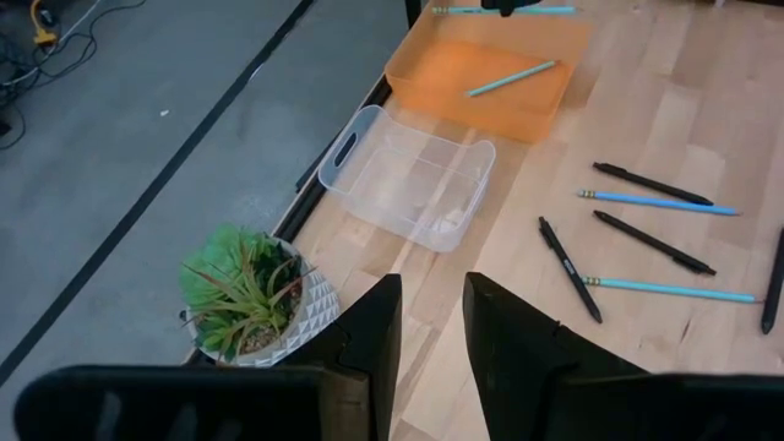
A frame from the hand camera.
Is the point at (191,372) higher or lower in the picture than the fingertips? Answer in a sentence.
The point at (191,372) is lower in the picture.
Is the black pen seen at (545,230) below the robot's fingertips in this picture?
No.
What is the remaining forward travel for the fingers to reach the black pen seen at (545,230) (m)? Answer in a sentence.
The black pen seen at (545,230) is 0.374 metres ahead.
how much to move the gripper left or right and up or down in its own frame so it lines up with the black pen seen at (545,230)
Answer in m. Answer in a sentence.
To center the black pen seen at (545,230) on the tool axis, the gripper moves 0.179 metres right and 0.124 metres down.
